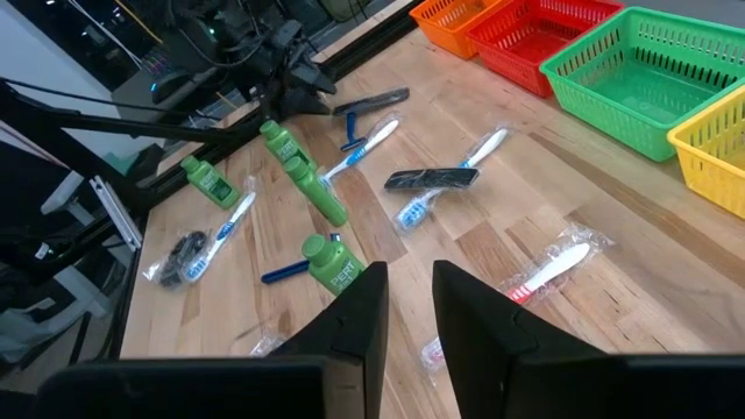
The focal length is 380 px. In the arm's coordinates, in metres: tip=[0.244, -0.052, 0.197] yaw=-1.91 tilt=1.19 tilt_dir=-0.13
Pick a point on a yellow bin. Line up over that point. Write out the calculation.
Yellow bin: pixel (707, 139)
Spot straight below the gripper: below the picture
Gap right in the picture ~ 0.175 m
Gap up in the picture ~ 0.171 m
Picture right, in the arm's axes = (cos(yaw), sin(yaw)) = (cos(-1.91), sin(-1.91)) = (-0.333, -0.943)
Picture up, in the arm's axes = (-sin(yaw), cos(yaw)) = (0.943, -0.333)
Move = gap right * picture right + gap up * picture up = 0.175 * (-0.333, -0.943) + 0.171 * (0.943, -0.333) = (0.103, -0.222) m
Target = tip + move = (0.244, -0.052) + (0.103, -0.222) = (0.347, -0.274) m
Distance to move = sqrt(0.103**2 + (-0.222)**2) = 0.245 m
Lined up before moving (within 0.02 m)? 0.245 >= 0.02, so no
